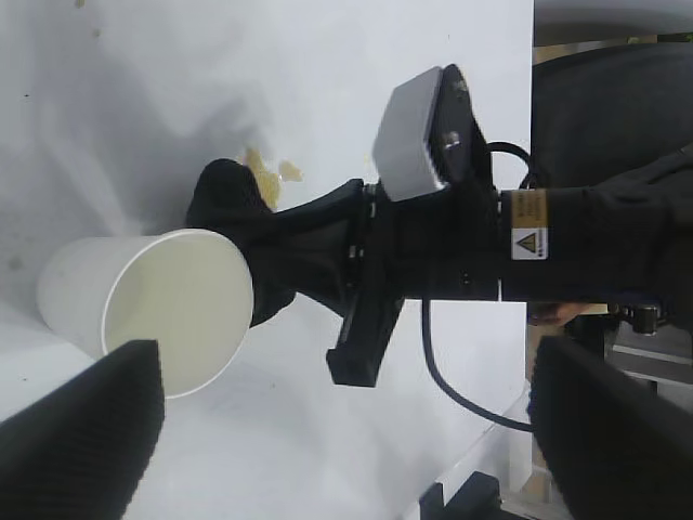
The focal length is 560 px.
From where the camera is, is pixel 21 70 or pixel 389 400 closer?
pixel 21 70

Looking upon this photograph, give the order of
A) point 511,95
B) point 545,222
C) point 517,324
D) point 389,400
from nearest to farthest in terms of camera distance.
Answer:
1. point 545,222
2. point 389,400
3. point 511,95
4. point 517,324

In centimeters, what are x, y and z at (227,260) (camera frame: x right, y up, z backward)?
(-5.6, -0.7, -24.6)

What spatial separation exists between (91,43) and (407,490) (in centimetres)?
50.9

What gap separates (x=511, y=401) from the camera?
0.797 m

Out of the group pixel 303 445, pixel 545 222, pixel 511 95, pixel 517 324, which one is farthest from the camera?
pixel 517 324

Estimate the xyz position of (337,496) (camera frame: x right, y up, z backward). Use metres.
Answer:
(-0.012, -0.218, -0.465)

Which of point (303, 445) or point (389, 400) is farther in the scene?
point (389, 400)

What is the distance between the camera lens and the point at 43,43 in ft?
0.797

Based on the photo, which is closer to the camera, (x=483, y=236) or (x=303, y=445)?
(x=483, y=236)

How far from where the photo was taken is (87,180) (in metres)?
0.265

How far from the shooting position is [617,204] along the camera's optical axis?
0.727ft

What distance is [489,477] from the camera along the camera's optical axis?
680 millimetres

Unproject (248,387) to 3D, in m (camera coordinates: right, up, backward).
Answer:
(-0.069, -0.097, -0.364)

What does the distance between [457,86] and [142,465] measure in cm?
17.4

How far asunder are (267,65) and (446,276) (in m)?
0.200

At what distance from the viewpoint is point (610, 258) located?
0.219m

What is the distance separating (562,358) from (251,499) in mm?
338

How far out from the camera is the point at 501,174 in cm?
66.8

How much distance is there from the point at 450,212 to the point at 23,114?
0.633ft

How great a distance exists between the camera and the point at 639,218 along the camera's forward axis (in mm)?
216

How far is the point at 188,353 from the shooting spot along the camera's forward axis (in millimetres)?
250
